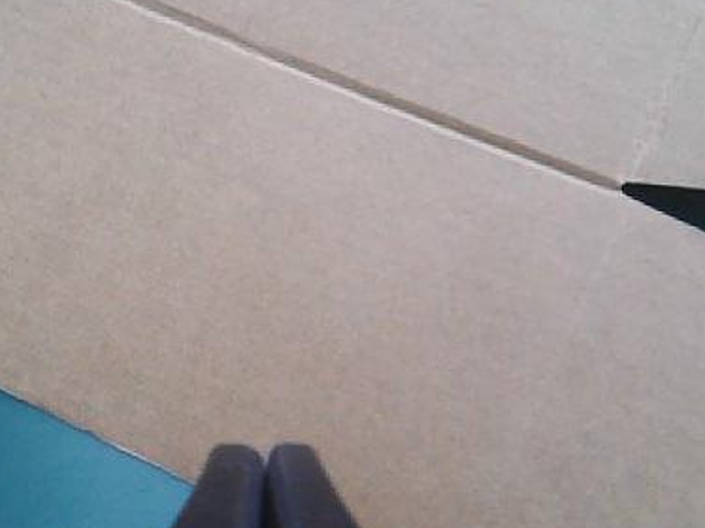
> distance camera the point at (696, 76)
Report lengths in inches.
Somewhere near 9.5 inches.
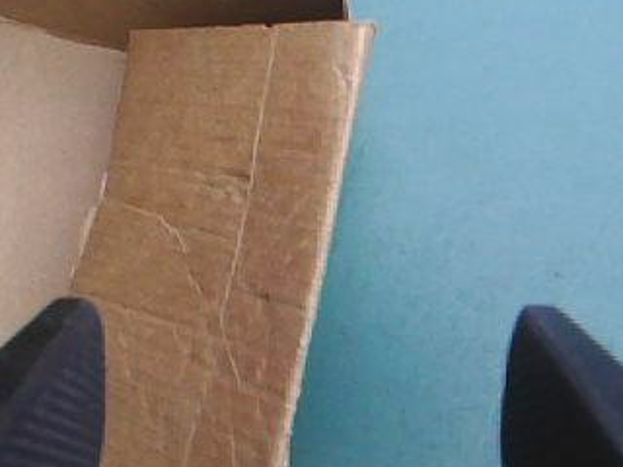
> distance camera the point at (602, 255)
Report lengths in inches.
Somewhere near 13.5 inches.
